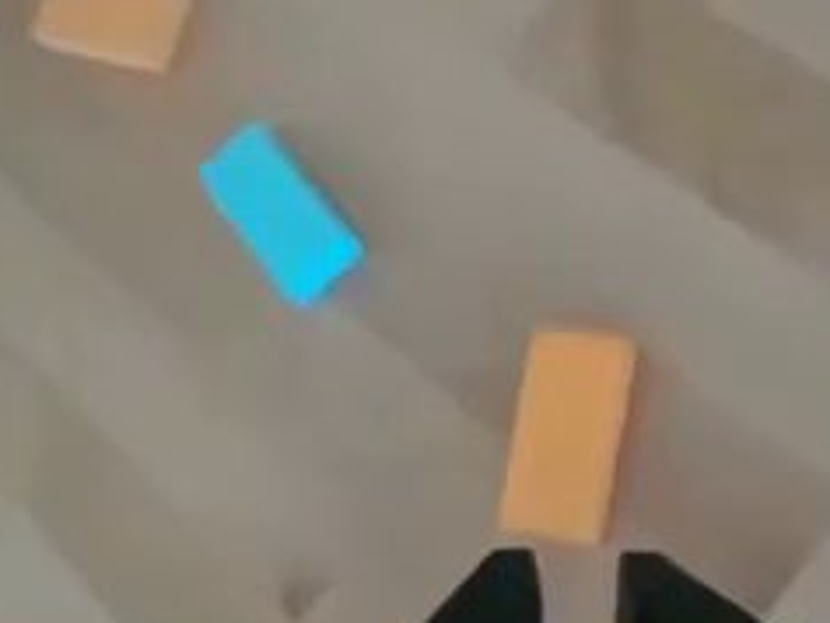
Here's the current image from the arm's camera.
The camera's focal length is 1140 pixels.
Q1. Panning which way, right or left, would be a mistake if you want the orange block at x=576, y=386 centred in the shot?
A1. left

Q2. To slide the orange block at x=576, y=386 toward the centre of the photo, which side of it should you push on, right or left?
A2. right

